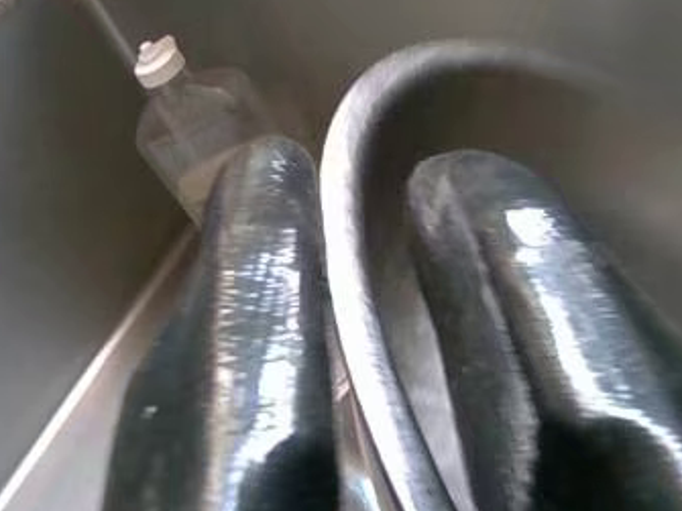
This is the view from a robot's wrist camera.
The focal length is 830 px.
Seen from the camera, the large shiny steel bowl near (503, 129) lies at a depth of 174 mm.
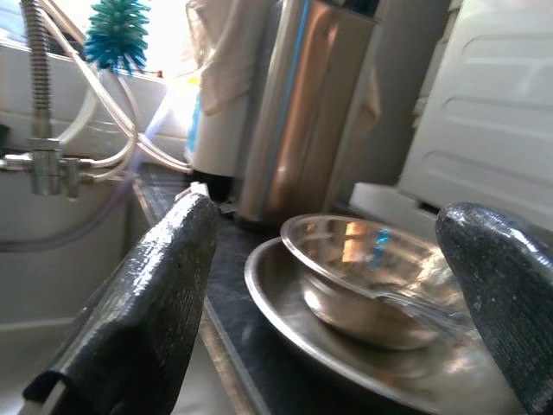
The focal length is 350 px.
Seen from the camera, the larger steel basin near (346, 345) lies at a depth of 215 mm.
